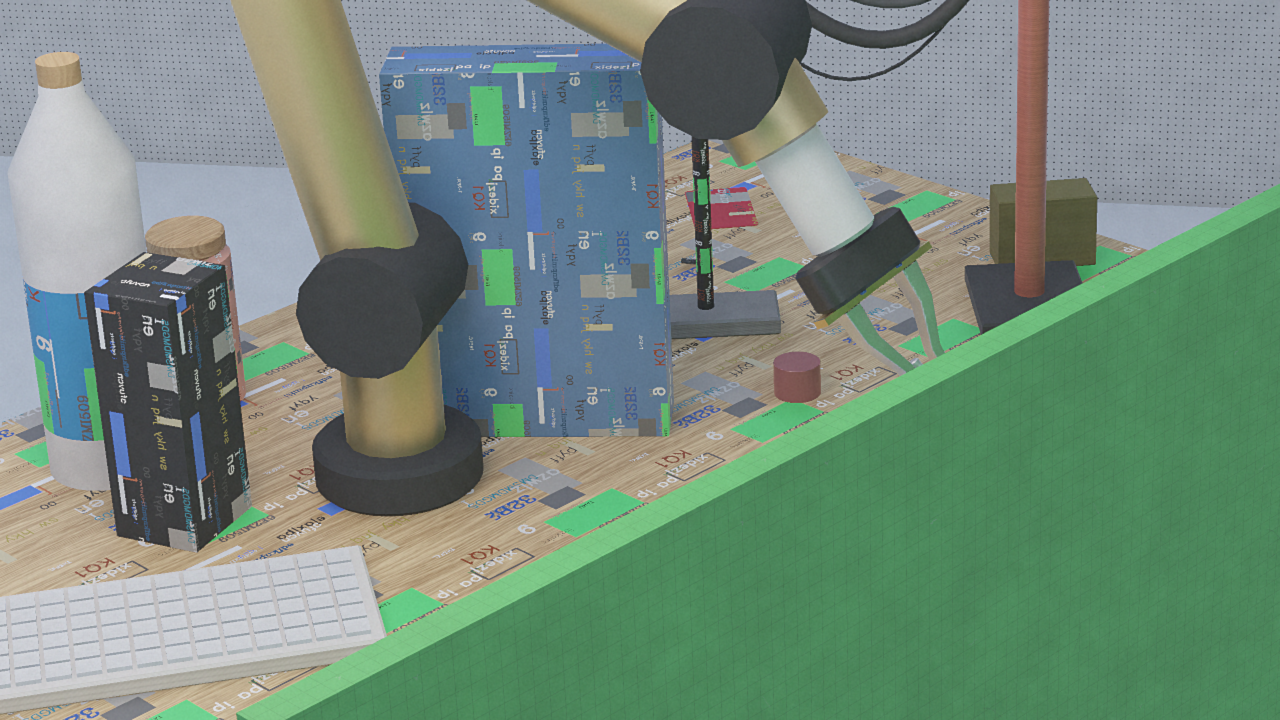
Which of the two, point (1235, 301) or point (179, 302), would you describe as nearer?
point (1235, 301)

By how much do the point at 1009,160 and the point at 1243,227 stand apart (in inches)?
124.87

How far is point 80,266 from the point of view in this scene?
6.771 ft

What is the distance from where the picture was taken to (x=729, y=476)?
144.2 centimetres

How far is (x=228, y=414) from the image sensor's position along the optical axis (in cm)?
205.9

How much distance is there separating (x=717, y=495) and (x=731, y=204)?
115.9 centimetres

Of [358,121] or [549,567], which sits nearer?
[549,567]

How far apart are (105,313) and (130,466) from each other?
115 millimetres

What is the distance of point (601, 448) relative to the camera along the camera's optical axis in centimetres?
216.5

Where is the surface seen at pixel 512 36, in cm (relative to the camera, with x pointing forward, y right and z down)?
(493.1, -21.0, -53.4)

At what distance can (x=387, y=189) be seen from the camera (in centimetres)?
202.4

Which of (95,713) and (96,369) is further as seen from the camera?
(96,369)

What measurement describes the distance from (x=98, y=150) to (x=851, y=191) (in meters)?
0.519

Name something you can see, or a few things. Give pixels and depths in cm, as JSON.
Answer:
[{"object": "block", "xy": [1061, 222], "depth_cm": 240.1}, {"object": "box", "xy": [543, 232], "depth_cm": 211.4}]

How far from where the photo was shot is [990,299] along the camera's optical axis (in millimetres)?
2333

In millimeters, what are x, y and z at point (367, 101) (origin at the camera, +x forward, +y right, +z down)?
(2010, -183, -174)

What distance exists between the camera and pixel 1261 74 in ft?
15.382

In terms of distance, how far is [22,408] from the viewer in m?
4.321
